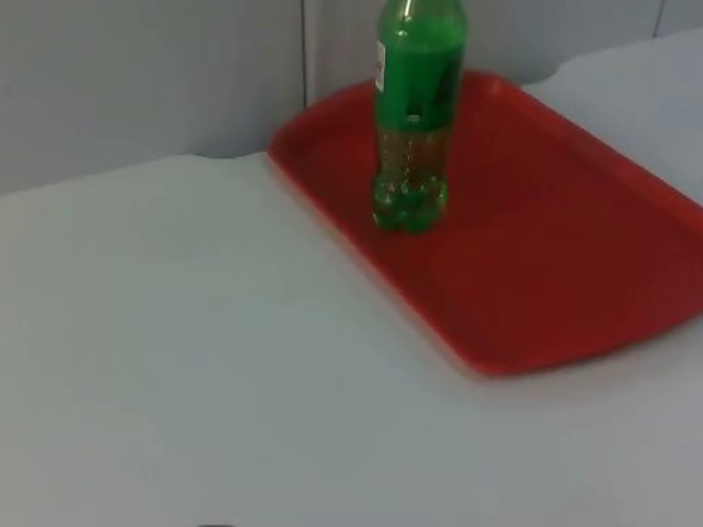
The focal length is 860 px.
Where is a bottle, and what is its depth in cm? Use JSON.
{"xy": [423, 28], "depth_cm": 58.5}
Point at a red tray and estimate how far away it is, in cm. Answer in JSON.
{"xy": [560, 257], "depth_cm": 66.6}
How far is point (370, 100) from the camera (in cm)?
81.3
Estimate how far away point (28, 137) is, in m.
0.75
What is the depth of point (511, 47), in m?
0.86
